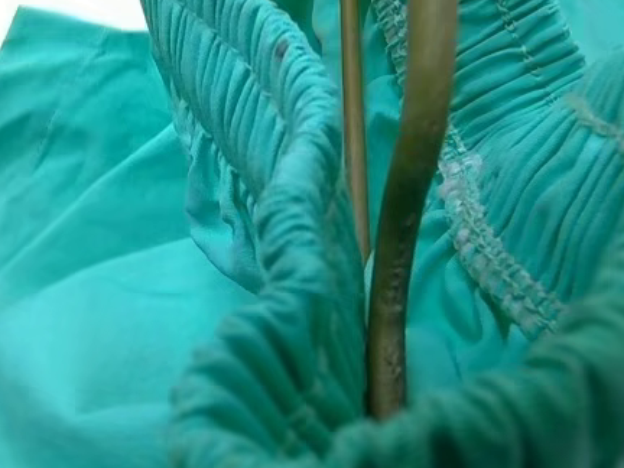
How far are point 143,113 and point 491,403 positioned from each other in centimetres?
16.8

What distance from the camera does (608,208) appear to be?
9.4cm

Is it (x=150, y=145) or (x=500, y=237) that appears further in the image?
(x=150, y=145)

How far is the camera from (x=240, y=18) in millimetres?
98

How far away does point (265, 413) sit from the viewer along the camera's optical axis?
0.071 m

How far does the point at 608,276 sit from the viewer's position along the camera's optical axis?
0.221 ft

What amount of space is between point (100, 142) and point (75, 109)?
0.016m

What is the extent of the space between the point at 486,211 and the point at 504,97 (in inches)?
1.12

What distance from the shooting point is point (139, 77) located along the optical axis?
0.660 ft

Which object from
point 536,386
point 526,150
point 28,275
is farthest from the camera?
point 28,275

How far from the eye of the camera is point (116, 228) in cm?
17.0

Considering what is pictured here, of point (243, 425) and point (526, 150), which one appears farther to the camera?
point (526, 150)

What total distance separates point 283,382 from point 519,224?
0.192ft

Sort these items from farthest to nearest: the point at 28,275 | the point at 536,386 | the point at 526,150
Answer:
1. the point at 28,275
2. the point at 526,150
3. the point at 536,386

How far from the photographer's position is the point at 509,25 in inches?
5.08

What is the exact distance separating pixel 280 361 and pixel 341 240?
0.021 metres

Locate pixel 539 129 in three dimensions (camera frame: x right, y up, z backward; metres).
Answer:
(0.043, 0.020, -0.109)

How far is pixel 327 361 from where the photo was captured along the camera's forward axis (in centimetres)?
7.9

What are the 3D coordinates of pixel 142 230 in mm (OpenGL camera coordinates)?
(-51, 1, -171)

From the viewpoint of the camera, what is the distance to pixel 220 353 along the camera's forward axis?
2.82 inches

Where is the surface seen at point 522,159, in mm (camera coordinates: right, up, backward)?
(40, 14, -109)

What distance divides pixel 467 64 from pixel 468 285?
0.162 ft

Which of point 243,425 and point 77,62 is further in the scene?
point 77,62
